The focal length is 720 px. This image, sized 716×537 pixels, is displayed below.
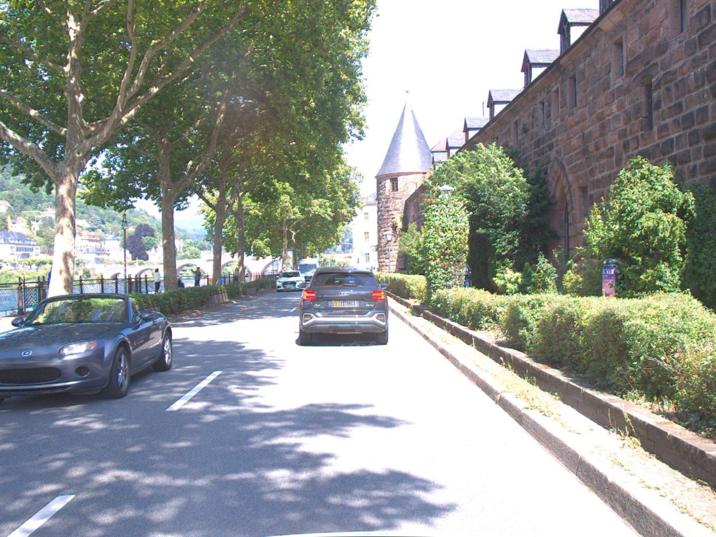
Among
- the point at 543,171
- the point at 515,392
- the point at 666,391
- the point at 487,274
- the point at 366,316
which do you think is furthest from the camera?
the point at 487,274

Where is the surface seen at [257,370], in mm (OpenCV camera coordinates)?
(-1467, 1430, 10624)

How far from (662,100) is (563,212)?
1045 centimetres

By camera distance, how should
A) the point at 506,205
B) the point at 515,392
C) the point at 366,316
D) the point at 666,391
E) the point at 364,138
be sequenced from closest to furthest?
the point at 666,391, the point at 515,392, the point at 366,316, the point at 506,205, the point at 364,138

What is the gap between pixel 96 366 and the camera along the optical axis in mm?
8661

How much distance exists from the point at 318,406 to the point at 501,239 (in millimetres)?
22531

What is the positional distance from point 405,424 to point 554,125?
24.1 meters

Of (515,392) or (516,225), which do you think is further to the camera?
(516,225)

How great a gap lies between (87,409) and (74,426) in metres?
0.95

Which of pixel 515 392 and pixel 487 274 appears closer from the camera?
pixel 515 392

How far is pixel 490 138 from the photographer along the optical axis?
40.1 metres

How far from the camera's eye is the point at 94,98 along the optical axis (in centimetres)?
2537

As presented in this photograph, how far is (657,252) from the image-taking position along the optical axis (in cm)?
1686

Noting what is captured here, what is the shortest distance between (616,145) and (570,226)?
15.9ft

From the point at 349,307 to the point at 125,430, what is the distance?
6979mm

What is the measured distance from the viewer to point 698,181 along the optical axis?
15.5 meters

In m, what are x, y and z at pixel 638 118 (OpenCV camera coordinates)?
(8.20, -4.19, 20.98)

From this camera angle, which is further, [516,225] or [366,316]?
[516,225]

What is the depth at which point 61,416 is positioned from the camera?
25.6 feet

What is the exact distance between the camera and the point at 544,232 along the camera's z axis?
29.1 metres

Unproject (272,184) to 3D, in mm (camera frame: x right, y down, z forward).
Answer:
(-7567, -7148, 64402)

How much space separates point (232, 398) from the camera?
27.4 feet

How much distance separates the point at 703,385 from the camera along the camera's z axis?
5.23 m
